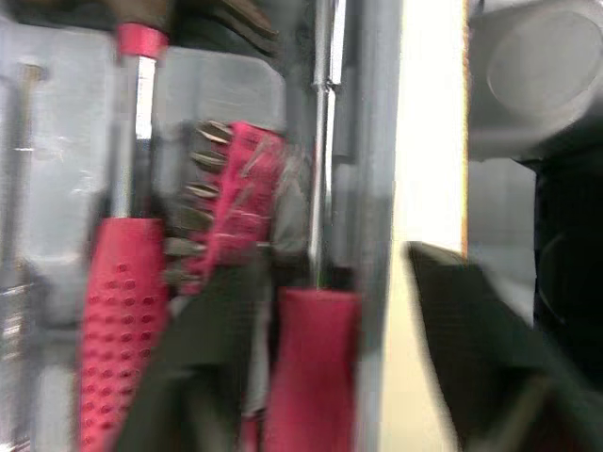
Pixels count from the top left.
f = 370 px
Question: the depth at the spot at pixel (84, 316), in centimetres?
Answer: 9.8 cm

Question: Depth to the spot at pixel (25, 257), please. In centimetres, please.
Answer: 10.1 cm

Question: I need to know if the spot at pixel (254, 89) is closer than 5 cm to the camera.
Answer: no

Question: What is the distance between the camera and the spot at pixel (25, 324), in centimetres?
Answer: 10.2 cm

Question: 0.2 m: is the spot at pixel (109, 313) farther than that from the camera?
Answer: no

